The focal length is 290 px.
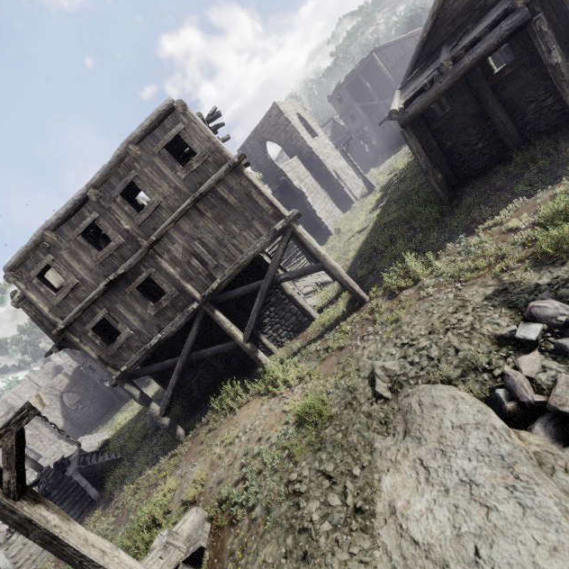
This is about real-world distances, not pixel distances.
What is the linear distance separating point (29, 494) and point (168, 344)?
9.96 m

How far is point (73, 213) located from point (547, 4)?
709 inches

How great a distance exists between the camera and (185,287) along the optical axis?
11018mm

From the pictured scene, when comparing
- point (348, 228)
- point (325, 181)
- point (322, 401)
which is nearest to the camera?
point (322, 401)

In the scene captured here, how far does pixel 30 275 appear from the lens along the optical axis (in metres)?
10.6

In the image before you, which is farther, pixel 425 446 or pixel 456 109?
pixel 456 109

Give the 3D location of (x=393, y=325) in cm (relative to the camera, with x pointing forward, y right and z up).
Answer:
(882, 334, -124)

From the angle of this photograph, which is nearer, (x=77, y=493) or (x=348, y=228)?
(x=77, y=493)

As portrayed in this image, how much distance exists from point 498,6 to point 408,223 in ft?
26.9

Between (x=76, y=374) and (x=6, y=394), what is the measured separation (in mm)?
30886

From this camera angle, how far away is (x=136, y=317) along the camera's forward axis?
36.6ft

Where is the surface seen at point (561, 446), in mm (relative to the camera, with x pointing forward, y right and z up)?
(4396, 4206, -2453)

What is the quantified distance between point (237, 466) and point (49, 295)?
9.30m

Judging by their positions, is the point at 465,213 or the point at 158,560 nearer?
the point at 158,560

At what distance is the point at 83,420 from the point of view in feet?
119

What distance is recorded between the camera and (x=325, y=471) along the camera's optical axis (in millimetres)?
6112

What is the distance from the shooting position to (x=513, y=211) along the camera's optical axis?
9196 mm

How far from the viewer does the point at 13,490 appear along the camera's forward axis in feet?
12.0

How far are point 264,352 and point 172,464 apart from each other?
18.7 ft

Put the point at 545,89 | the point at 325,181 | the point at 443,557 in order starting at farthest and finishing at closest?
the point at 325,181 > the point at 545,89 > the point at 443,557

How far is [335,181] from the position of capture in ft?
87.9

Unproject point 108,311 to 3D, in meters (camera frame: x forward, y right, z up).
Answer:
(11.02, -6.75, -1.01)

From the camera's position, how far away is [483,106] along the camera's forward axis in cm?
1194
